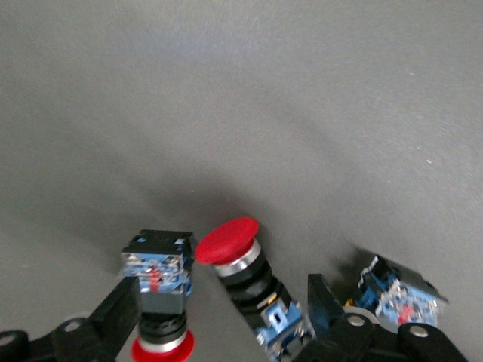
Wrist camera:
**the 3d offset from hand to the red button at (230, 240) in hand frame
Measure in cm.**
right: 0.4 centimetres, up: 3.5 centimetres and back: 1.3 centimetres

